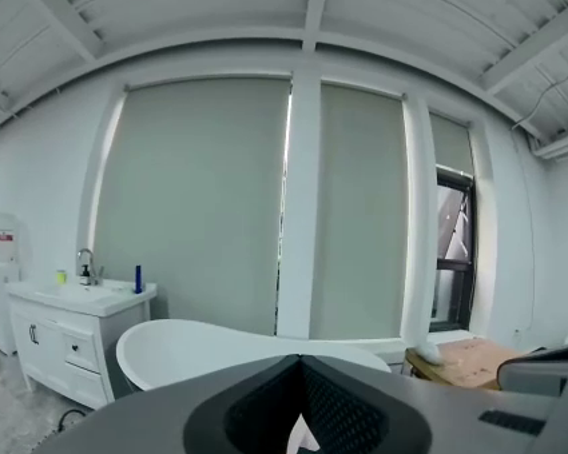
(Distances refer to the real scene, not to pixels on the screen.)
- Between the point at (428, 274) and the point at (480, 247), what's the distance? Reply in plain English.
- 88 centimeters or so.
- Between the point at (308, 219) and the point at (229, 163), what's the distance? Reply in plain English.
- 72 centimeters or so.
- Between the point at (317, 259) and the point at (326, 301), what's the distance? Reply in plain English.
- 31 centimeters or so.
